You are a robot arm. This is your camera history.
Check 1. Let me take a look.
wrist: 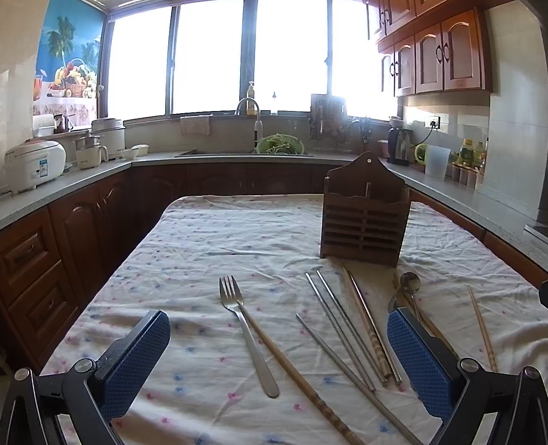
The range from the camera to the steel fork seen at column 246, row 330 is 27.6 cm.
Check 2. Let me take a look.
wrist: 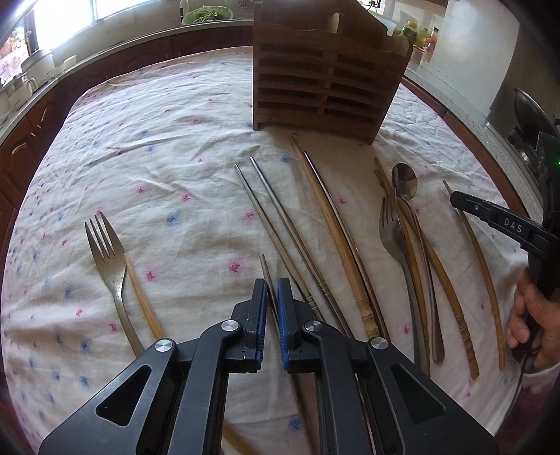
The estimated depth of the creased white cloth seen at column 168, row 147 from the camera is 18.9 cm.
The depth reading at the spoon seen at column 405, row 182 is 16.8 cm.
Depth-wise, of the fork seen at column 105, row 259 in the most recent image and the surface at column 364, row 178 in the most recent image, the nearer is the fork seen at column 105, row 259 in the most recent image.
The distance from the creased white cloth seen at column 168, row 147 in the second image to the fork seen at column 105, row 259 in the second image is 12.4 cm.
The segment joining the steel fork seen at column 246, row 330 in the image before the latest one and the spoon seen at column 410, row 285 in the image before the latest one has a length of 24.3 cm.
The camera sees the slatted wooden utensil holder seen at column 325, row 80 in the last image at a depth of 16.1 cm.
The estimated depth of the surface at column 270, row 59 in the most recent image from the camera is 14.5 cm.
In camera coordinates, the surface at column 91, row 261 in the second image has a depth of 12.4 cm.
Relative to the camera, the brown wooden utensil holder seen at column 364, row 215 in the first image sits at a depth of 40.9 cm.
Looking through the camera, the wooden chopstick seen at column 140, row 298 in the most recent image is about 11.7 cm away.
